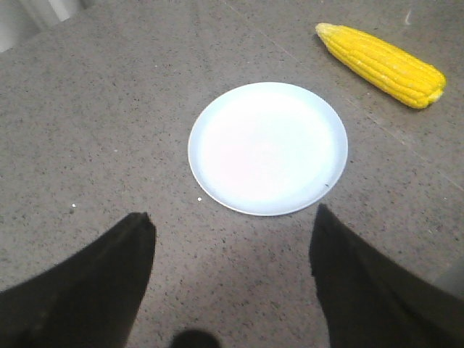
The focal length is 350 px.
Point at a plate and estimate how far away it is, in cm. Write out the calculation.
Pixel: (268, 144)
Edge pixels: (188, 156), (346, 141)
Apparent span = √((346 − 188)² + (156 − 141)²) = 159 px
Physical span ≈ 18.1 cm
Distance = focal length × physical span ÷ apparent span = 350 × 18.1 ÷ 159 = 39.8 cm
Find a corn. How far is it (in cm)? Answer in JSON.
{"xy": [413, 81], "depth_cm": 40.8}
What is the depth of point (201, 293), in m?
0.353
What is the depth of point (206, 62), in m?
0.514
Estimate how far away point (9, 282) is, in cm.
37.8
